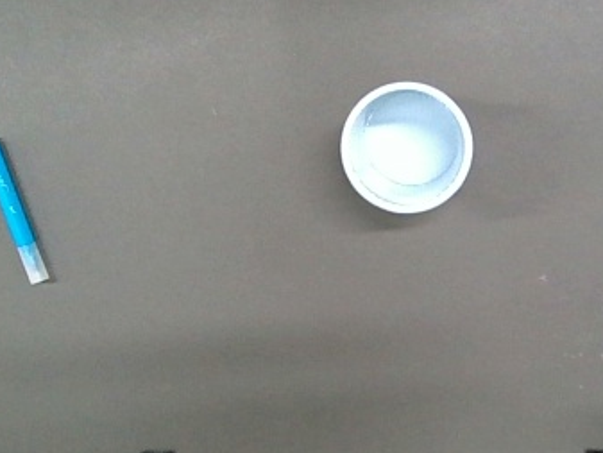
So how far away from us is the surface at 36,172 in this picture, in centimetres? The camera is 65.0 centimetres from the surface at 36,172.
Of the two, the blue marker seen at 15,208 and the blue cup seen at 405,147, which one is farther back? The blue marker, by depth.
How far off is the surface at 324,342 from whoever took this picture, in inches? That's 24.3 inches.
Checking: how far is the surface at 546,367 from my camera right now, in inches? Estimated at 22.7 inches.
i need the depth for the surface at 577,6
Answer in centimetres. Its depth is about 52.4 centimetres.
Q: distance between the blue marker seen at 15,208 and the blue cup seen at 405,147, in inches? I get 13.7 inches.
